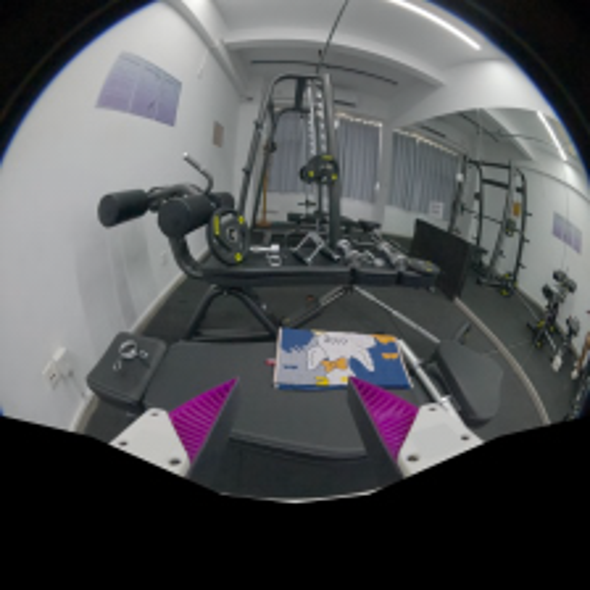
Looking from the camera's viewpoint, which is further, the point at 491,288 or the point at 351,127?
the point at 351,127

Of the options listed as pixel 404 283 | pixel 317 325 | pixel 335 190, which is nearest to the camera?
pixel 404 283

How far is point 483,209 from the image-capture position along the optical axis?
149.83 inches

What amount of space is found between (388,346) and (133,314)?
1.503 m

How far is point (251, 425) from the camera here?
1.322 ft

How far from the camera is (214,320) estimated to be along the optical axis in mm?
1651

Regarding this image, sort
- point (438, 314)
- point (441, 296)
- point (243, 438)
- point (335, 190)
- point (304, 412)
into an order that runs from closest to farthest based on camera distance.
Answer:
1. point (243, 438)
2. point (304, 412)
3. point (438, 314)
4. point (335, 190)
5. point (441, 296)

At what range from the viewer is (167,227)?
67.9cm

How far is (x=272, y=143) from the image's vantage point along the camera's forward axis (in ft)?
10.286

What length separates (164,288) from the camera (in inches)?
68.27

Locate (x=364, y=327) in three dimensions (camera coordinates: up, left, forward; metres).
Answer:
(-0.254, -0.523, 1.669)

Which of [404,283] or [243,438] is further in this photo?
[404,283]

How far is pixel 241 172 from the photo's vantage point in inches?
142.18

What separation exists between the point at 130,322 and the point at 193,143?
1.774 metres

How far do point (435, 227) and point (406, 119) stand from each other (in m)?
2.084

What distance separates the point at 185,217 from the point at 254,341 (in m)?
0.871

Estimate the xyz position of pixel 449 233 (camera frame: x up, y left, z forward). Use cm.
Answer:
(73.8, -186.5, 226.4)

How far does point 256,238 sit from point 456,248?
112.95 inches

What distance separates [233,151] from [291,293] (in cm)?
282.2

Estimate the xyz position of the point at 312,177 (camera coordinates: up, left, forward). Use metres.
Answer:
(1.153, -0.169, 2.084)

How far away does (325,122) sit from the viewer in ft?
5.984

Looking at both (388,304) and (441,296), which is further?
(441,296)

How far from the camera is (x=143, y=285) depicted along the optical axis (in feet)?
4.548
